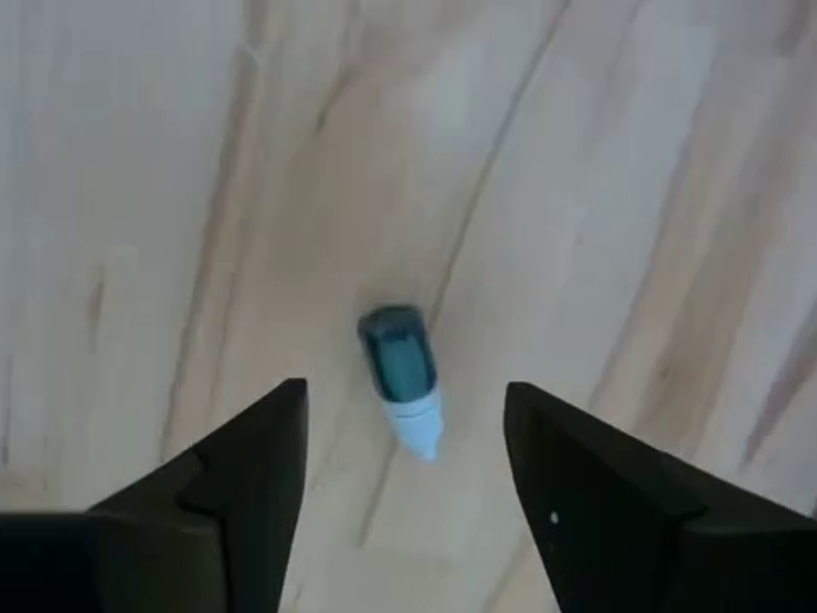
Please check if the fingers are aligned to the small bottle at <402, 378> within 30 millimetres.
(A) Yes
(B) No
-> (A)
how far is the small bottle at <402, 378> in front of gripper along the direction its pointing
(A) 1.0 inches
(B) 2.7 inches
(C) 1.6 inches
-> (C)
